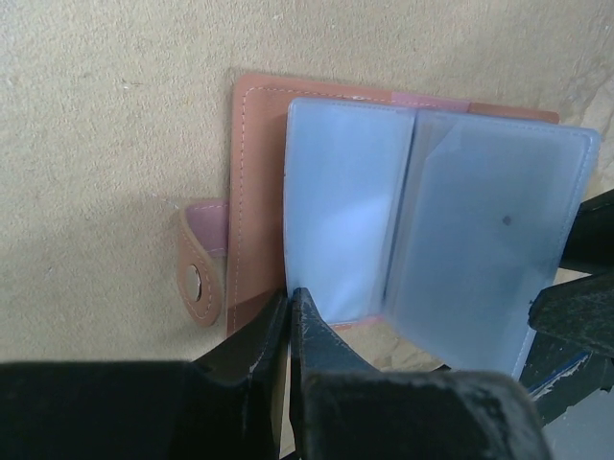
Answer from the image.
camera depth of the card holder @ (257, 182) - 131 mm
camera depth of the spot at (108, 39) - 102 mm
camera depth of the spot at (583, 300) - 90 mm
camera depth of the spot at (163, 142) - 117 mm
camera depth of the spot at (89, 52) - 101 mm
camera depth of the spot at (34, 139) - 103 mm
